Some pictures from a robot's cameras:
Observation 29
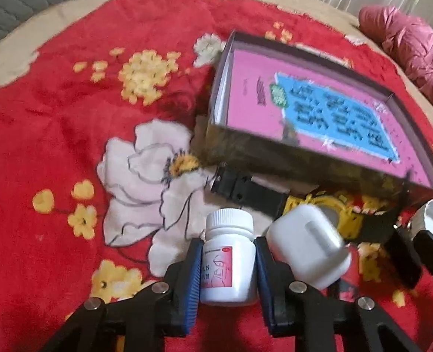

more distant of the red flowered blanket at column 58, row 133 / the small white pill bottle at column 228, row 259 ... The red flowered blanket
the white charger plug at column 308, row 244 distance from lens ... 13.1 centimetres
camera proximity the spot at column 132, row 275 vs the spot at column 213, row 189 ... The spot at column 132, row 275
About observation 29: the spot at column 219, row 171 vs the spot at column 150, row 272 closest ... The spot at column 150, row 272
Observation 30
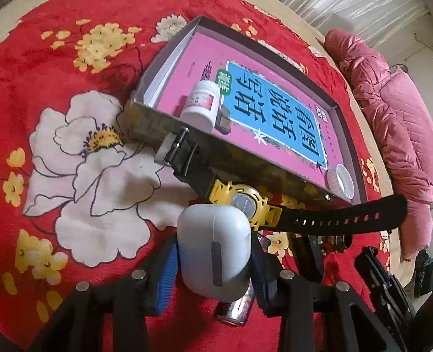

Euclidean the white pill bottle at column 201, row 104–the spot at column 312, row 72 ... 44.4 centimetres
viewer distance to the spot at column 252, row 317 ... 12.1 centimetres
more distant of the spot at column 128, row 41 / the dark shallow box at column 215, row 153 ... The spot at column 128, row 41
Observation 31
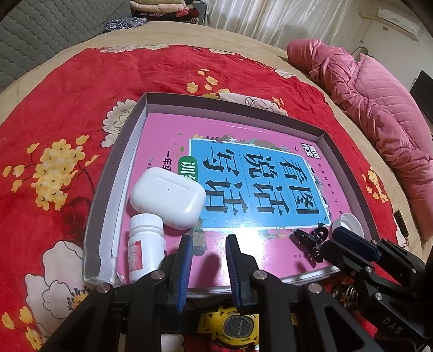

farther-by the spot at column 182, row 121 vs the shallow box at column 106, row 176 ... 10.4 centimetres
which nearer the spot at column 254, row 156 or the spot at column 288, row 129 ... The spot at column 254, row 156
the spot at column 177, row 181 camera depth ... 14.5 centimetres
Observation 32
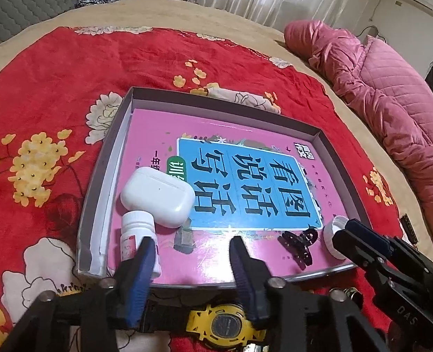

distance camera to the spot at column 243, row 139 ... 28.2 centimetres
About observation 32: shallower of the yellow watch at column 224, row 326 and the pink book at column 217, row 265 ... The yellow watch
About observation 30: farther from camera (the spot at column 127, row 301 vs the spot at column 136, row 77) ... The spot at column 136, row 77
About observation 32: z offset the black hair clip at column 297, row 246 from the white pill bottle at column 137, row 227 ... 5.5 centimetres
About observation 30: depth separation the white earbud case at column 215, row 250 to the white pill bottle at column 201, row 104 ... 4.3 centimetres
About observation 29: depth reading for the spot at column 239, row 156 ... 16.6 centimetres
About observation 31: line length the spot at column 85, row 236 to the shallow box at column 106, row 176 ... 5.4 centimetres
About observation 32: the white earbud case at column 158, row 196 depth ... 16.3 centimetres
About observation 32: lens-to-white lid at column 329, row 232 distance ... 20.9 centimetres
